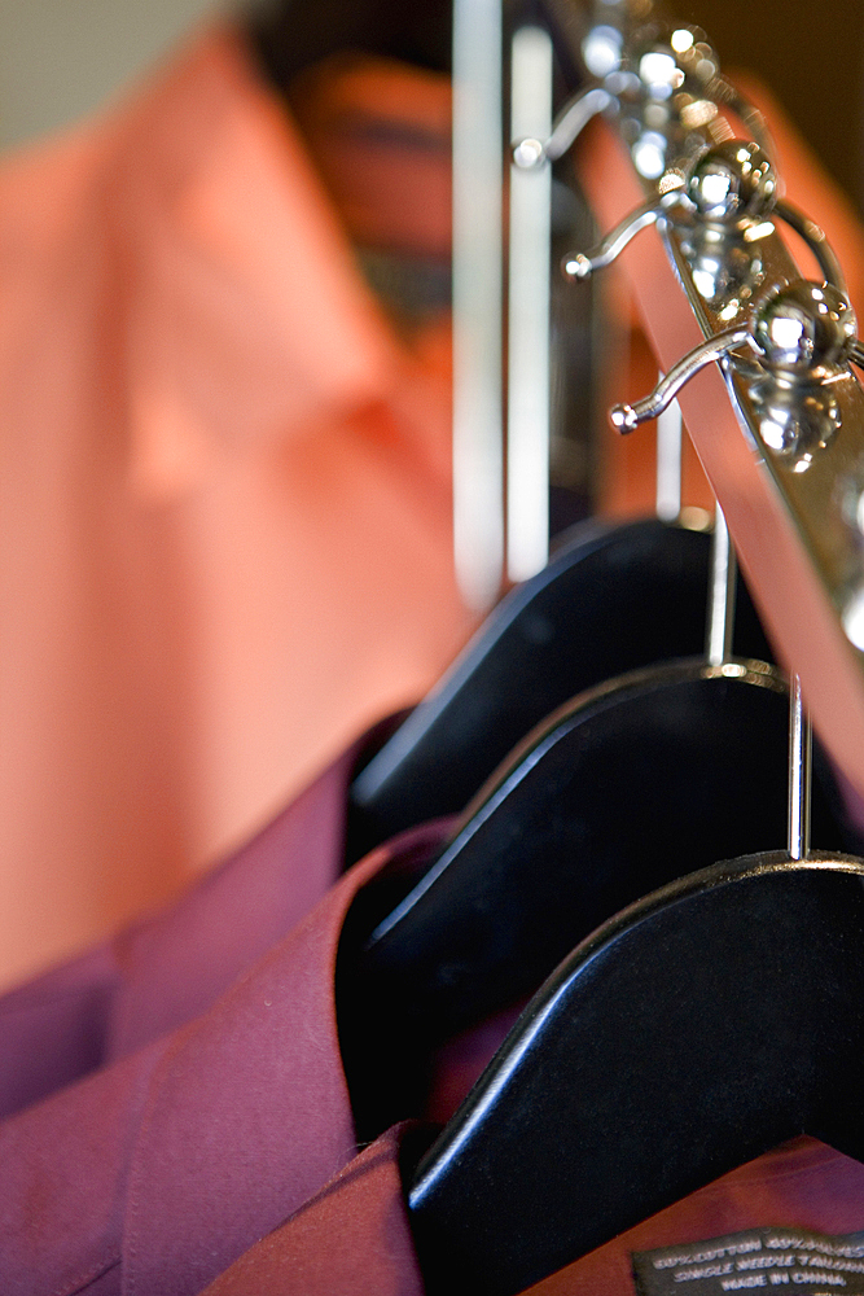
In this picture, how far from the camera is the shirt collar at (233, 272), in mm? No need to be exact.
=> 417mm
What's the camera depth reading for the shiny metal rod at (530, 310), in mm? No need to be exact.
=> 456mm
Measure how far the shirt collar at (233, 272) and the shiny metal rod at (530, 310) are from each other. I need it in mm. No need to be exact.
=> 83mm
